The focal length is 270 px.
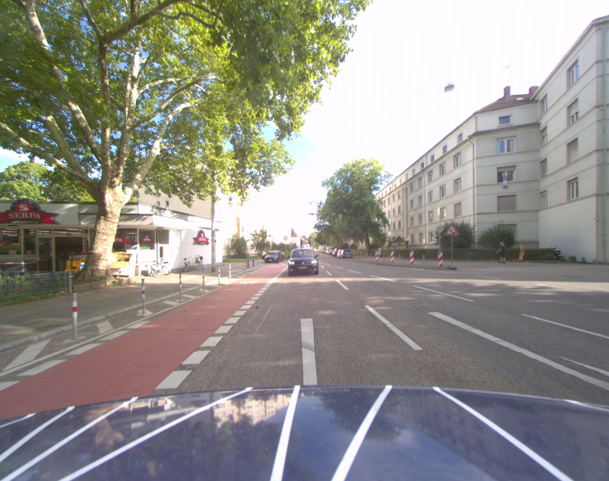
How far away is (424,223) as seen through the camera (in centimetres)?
4350

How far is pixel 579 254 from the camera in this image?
69.2ft

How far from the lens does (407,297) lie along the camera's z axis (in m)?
8.82

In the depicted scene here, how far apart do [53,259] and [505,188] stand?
1560 inches

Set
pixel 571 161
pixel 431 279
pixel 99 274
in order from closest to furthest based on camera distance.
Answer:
pixel 99 274 → pixel 431 279 → pixel 571 161

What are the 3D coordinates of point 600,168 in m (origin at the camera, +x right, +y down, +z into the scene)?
(20.20, -4.85, 19.22)

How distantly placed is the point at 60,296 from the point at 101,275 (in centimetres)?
202

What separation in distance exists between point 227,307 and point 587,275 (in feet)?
58.8

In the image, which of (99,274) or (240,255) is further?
(240,255)

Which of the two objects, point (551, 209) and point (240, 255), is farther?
point (240, 255)

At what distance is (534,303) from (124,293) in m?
13.7

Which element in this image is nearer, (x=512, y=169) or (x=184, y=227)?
(x=184, y=227)

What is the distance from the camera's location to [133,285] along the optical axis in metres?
12.7

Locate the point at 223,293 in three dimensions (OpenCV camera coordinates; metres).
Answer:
(-3.30, 2.18, 10.83)

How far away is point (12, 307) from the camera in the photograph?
7871 millimetres

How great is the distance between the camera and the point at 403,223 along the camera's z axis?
53.1 m

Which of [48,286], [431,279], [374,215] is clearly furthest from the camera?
[374,215]

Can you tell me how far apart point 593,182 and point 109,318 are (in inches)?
1141

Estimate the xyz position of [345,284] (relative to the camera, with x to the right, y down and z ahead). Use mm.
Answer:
(1845, 2026, 12387)

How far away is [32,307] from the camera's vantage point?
8.01m

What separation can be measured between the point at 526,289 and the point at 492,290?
130cm

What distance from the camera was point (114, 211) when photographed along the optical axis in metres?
11.5

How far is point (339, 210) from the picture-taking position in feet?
149
